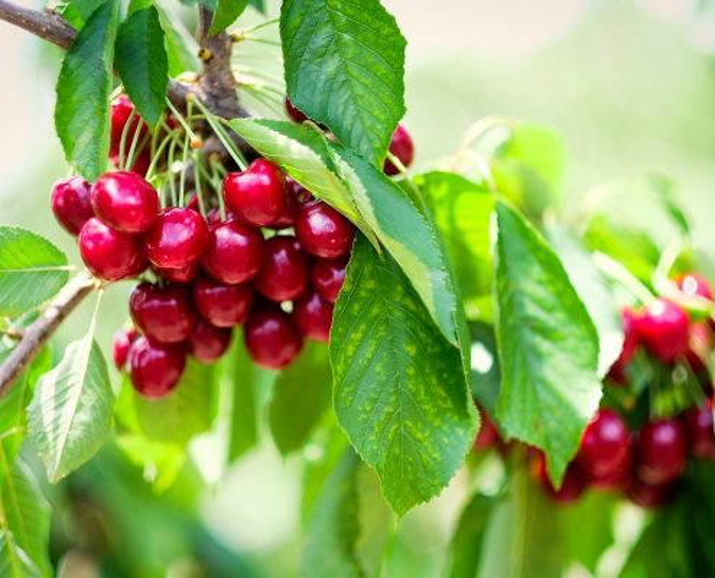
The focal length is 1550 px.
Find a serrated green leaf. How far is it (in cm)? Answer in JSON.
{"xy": [396, 383], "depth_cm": 49.2}
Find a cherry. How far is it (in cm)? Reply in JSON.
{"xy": [162, 312], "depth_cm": 53.6}
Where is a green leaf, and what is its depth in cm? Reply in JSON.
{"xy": [540, 344], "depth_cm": 54.7}
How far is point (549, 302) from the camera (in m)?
0.548
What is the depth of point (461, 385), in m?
0.498
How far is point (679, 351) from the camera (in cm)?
65.6
